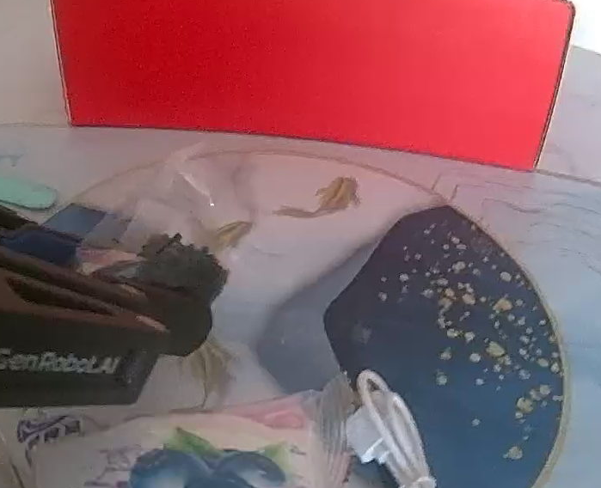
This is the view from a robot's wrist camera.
<question>Depth estimate for pixel (54,101), please. Tell me briefly.</question>
<answer>396mm.</answer>
<question>Estimate the real-world distance between pixel (119,27) and pixel (54,101). Tell me briefly.</question>
<answer>Somewhere around 99mm.</answer>
<question>Can you tell if pixel (206,484) is more than 200mm away from the camera?</question>
<answer>Nope.</answer>
<question>In three-dimensional space, how far apart are pixel (512,118) and pixel (206,484)? Tell me briefly.</question>
<answer>Close to 296mm.</answer>
<question>From the viewpoint of this shot, is pixel (512,118) under 170mm away?</question>
<answer>Nope.</answer>
<question>Taking depth into account, what's the distance between pixel (242,257) and pixel (301,89)? Tell me briefly.</question>
<answer>I'd say 115mm.</answer>
<question>Report the depth value at pixel (540,32). Tell me briefly.</question>
<answer>Depth: 308mm.</answer>
<question>am i right that pixel (242,257) is further from camera than pixel (301,89)</question>
<answer>Nope.</answer>
